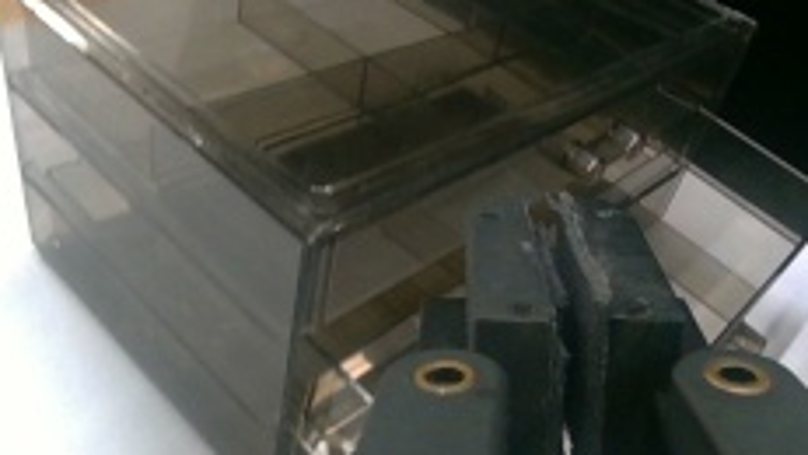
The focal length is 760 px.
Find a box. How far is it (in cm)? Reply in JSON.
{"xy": [260, 159], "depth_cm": 16.2}
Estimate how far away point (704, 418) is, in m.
0.067
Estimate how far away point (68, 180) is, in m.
0.220
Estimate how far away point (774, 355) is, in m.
0.323
